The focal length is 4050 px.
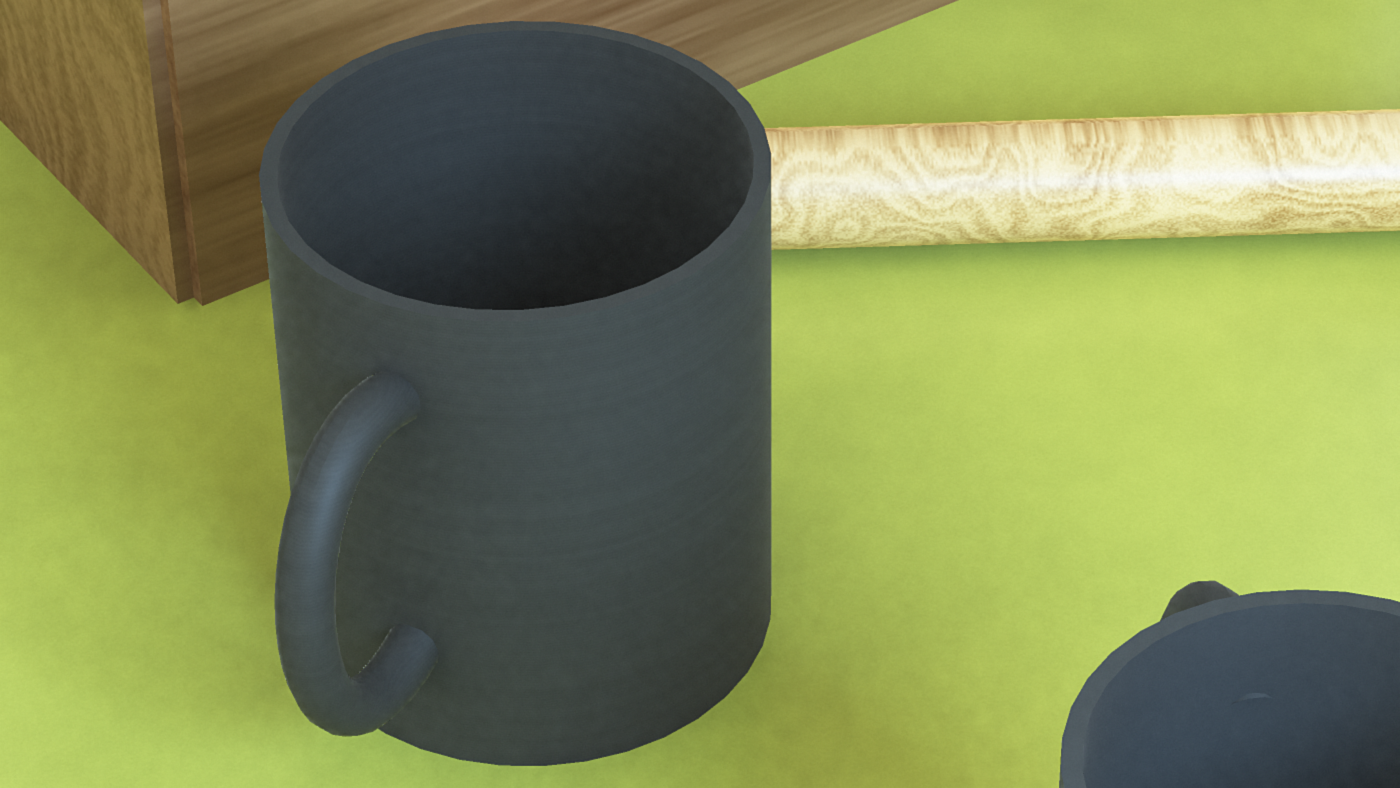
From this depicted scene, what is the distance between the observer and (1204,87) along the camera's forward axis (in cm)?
88.1

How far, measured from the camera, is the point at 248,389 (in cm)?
80.3

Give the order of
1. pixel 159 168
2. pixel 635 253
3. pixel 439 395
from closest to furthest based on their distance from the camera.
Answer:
1. pixel 439 395
2. pixel 635 253
3. pixel 159 168

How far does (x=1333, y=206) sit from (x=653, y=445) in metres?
0.203

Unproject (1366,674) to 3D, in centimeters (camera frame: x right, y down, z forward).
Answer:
(9.8, 4.1, 59.2)

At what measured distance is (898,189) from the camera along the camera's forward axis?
0.819 metres

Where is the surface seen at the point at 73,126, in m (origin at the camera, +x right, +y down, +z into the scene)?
(-0.130, -0.055, 0.838)

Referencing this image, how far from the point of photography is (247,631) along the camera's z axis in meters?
0.748

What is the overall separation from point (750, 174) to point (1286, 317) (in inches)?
6.42

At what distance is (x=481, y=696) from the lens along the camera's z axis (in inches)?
27.94

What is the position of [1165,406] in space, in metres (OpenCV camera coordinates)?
(0.092, 0.002, 0.796)

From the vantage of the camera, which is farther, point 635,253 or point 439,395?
point 635,253

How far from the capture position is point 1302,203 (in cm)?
82.3

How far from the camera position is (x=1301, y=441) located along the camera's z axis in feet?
2.582

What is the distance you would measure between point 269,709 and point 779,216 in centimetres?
15.9

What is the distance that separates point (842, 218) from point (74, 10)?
160 mm

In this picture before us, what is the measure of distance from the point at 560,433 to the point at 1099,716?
13.2cm

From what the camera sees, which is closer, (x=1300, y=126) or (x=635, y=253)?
(x=635, y=253)

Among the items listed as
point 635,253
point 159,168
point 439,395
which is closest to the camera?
point 439,395

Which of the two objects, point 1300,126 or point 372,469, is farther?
point 1300,126

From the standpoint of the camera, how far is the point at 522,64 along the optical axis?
726mm

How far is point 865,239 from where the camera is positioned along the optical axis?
826mm

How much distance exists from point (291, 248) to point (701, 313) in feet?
0.226
